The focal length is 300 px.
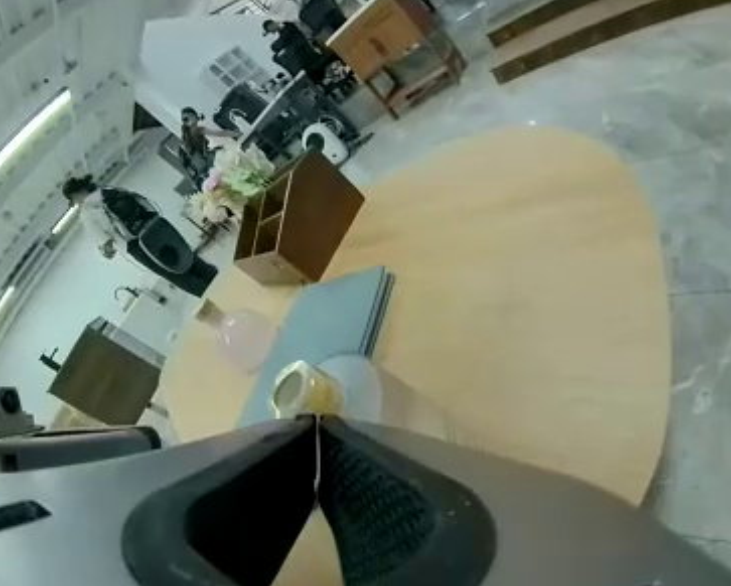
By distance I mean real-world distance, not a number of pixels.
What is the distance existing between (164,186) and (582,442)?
5.582 metres

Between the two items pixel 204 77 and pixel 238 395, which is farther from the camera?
pixel 204 77

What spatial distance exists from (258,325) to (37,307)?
5.675 metres

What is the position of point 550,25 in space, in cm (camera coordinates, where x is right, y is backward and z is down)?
(103.0, -115.2, -135.3)

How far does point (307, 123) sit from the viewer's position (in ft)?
8.514

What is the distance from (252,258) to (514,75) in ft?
5.461

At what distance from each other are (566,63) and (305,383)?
1.720 metres

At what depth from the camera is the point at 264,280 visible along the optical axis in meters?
0.509

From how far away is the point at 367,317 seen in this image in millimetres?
271

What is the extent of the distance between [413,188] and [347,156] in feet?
7.412

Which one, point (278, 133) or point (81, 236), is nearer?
point (278, 133)

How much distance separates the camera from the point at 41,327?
3.200 meters

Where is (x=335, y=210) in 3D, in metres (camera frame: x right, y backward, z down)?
(-0.041, -0.416, -0.116)

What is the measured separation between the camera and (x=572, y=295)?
0.174 metres

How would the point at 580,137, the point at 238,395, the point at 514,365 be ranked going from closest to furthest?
1. the point at 514,365
2. the point at 580,137
3. the point at 238,395

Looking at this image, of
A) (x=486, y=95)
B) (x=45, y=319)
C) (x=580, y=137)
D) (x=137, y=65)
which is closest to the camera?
(x=580, y=137)

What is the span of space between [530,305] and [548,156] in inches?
6.04

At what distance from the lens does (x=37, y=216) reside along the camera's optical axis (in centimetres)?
303.0

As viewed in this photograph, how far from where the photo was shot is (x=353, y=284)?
31.3cm

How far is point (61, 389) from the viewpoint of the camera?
1177mm

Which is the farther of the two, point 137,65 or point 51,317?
point 51,317

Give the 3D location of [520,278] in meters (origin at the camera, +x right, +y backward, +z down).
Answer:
(0.109, -0.207, -0.009)

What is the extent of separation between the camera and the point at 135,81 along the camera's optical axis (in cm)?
283.8
